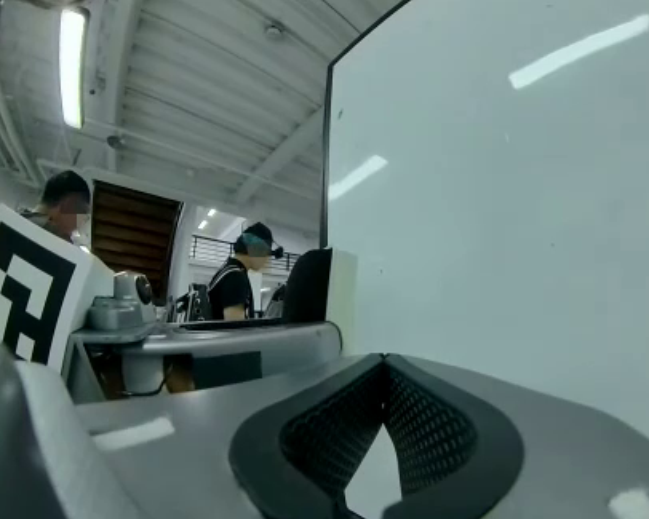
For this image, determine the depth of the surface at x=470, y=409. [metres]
0.06 m.

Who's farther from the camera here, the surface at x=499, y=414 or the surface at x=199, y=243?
The surface at x=199, y=243 is the more distant one.

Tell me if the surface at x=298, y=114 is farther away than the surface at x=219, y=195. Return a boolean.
false

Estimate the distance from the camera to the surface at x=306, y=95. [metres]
Roughly 1.74 m.

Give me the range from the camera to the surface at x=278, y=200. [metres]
It's roughly 3.34 m from the lens.

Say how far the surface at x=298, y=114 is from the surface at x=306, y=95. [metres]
About 0.23 m apart.

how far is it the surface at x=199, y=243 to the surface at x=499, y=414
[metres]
That's roughly 3.91 m.

